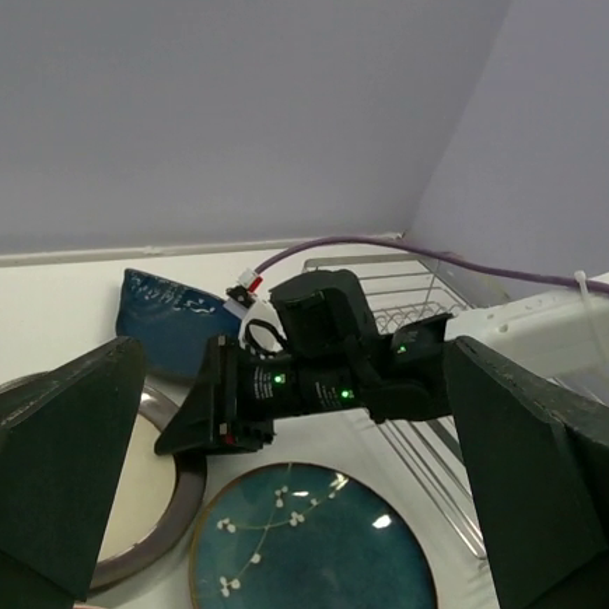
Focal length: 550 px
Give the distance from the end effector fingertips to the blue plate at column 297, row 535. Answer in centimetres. It measures 40.2 centimetres.
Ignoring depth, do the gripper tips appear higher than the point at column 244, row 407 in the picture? Yes.
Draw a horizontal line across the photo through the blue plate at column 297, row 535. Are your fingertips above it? Yes.
